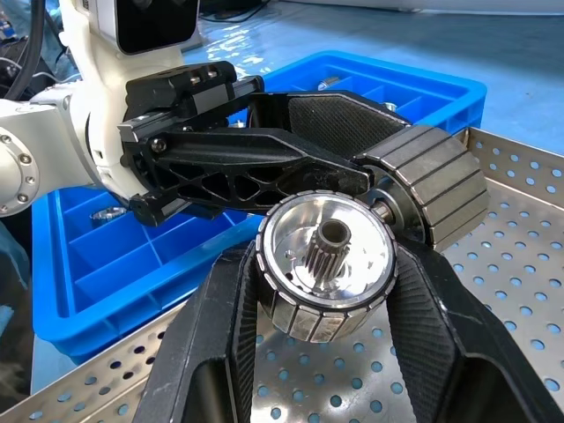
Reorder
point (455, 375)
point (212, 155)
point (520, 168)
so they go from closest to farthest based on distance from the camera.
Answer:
point (455, 375) < point (212, 155) < point (520, 168)

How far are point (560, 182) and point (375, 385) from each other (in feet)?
0.630

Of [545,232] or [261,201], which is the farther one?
[545,232]

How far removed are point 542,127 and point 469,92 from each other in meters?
0.093

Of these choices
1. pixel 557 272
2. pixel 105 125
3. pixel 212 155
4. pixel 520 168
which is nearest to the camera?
pixel 212 155

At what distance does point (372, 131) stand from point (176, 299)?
0.144 metres

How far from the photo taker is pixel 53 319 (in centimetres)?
19.4

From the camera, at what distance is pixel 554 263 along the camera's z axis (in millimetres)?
211

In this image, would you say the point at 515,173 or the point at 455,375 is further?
the point at 515,173

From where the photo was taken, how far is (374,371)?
18.7cm

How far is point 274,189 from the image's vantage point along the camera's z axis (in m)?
0.106

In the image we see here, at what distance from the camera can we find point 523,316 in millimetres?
190

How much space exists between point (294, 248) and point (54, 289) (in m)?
0.195

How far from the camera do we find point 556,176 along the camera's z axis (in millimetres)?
238

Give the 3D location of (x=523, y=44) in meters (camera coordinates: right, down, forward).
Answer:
(0.324, -0.223, 0.448)

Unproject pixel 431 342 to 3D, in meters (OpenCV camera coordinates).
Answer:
(0.030, 0.025, 0.067)

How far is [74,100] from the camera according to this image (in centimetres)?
15.8

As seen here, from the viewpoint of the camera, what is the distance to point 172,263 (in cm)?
20.0

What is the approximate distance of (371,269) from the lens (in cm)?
8.1

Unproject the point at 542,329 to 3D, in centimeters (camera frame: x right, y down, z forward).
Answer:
(14.2, 6.2, 18.3)

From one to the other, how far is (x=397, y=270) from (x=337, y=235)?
16 millimetres

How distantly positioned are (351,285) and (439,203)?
3.6 cm

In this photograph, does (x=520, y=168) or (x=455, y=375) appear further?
(x=520, y=168)
